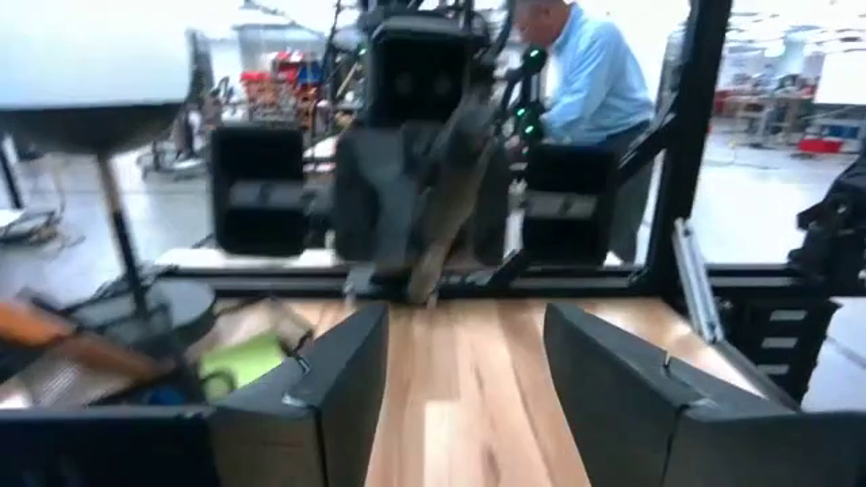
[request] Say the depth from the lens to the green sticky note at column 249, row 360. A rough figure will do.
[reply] 0.45m.
